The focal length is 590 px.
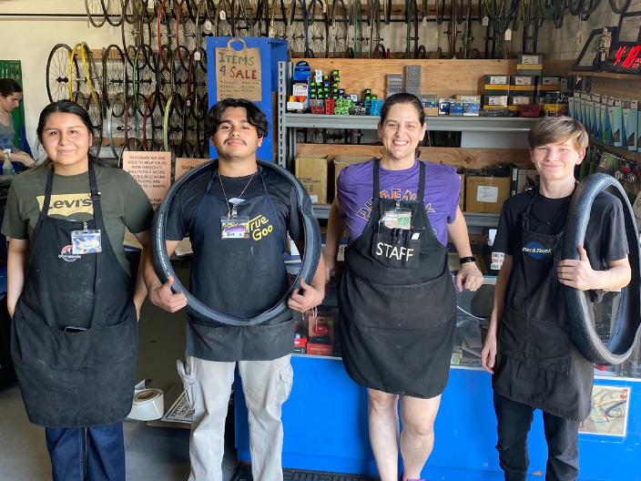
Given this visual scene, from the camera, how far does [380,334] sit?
6.98 ft

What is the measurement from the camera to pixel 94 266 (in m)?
2.04

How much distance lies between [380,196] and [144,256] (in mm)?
912

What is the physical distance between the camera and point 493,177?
4.31 meters

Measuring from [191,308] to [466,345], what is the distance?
117cm

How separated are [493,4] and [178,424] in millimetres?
4653

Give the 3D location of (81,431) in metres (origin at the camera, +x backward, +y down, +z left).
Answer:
(-2.24, 0.73, 0.91)

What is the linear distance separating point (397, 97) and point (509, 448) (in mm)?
1335

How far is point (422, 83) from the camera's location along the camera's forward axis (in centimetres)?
463

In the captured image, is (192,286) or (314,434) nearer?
(192,286)

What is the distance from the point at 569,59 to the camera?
464 centimetres

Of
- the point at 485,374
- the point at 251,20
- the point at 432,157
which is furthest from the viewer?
the point at 251,20

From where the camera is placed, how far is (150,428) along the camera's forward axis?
3.14 meters

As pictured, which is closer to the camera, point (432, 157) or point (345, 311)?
point (345, 311)

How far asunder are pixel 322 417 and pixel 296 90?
263 cm

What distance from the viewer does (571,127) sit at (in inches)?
73.0

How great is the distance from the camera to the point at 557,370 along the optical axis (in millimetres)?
1957

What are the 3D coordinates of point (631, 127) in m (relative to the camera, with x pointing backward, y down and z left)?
(-3.06, -0.59, -1.62)

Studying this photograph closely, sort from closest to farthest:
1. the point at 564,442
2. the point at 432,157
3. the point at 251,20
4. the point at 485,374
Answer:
the point at 564,442 → the point at 485,374 → the point at 432,157 → the point at 251,20

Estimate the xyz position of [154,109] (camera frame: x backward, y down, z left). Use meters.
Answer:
(-7.12, -1.58, 2.01)

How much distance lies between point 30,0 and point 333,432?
22.7ft

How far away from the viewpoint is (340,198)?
85.7 inches

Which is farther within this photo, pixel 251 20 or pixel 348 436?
pixel 251 20
